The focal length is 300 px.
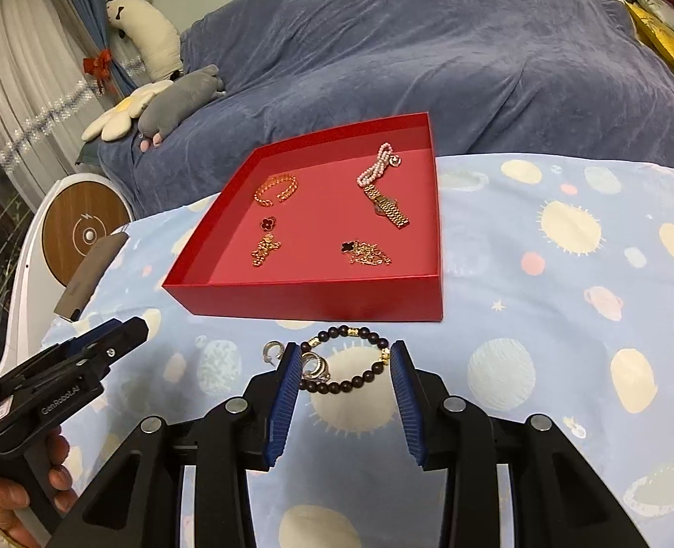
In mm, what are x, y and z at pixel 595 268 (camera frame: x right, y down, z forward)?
(204, -3, 167)

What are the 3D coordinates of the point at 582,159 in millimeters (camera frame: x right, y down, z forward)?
(290, -135, 241)

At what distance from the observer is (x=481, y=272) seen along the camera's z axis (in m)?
0.21

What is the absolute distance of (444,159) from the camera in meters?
0.31

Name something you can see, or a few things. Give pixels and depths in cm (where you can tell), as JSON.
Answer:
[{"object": "beaded bracelet", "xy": [344, 358]}, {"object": "worktop", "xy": [560, 296], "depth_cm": 16.8}, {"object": "red box", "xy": [305, 302], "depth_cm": 20.5}]

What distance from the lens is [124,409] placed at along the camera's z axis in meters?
0.22

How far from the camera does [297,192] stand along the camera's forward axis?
35.6 centimetres

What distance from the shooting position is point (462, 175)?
0.28 meters

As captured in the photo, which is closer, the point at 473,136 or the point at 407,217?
the point at 407,217

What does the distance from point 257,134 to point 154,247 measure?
0.52 metres

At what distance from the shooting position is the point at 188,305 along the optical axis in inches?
10.29

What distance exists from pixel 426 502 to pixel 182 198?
114.2 centimetres

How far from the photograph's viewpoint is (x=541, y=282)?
181 millimetres

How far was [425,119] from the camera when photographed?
11.74 inches

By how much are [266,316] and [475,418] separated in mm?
194

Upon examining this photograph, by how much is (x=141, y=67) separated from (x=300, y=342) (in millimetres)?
2108

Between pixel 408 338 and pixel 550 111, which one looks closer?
pixel 408 338

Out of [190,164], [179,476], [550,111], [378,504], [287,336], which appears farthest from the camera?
[190,164]
